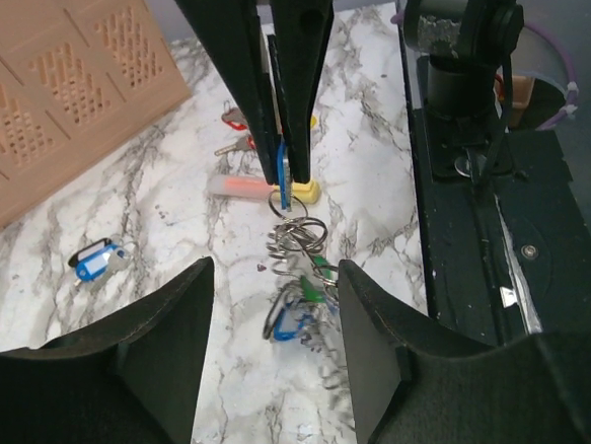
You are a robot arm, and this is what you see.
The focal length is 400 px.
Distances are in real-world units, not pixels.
Going straight from point (x=433, y=143) to point (x=440, y=328) covers 13.4 inches.
Out of point (x=288, y=162) and point (x=433, y=143), the one further from the camera is point (x=433, y=143).
The distance from the camera to point (x=447, y=22) is 12.2 inches.
